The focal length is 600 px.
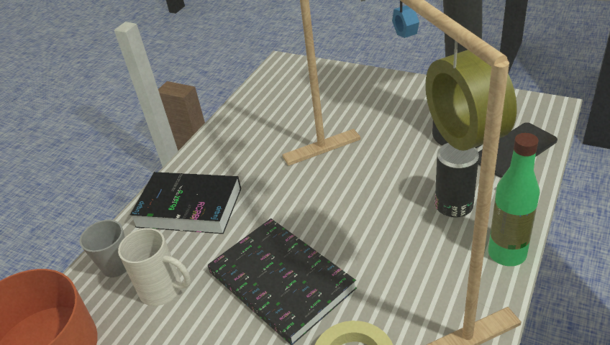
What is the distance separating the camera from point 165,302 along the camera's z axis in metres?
0.96

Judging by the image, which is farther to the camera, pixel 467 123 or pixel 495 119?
pixel 467 123

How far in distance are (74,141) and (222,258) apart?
191.2cm

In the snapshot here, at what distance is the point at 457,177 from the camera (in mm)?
963

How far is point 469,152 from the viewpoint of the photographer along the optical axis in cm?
96.7

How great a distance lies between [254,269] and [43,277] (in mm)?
325

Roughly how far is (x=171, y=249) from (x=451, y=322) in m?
0.49

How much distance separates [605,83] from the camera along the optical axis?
6.822 feet

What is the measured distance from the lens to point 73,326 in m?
0.84

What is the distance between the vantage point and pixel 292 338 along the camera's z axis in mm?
873

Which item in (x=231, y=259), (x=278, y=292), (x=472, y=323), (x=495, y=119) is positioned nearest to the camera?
(x=495, y=119)

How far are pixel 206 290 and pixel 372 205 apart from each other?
32.7 cm

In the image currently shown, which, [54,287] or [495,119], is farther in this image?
[54,287]

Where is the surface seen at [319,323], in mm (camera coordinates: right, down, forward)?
(22, 227, 900)

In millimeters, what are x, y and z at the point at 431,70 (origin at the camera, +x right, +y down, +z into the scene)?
(144, -116, 678)

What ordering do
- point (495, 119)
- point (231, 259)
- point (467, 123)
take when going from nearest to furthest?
point (495, 119), point (467, 123), point (231, 259)

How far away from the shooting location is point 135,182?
2397 millimetres

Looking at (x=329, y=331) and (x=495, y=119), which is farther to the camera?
(x=329, y=331)

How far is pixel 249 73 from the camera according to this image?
2925 mm

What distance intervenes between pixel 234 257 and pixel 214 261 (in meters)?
0.04

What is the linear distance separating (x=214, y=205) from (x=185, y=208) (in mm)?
54

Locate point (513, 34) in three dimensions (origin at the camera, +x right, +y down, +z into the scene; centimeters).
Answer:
(89.2, -58.8, 255.4)

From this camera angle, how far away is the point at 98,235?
39.91 inches
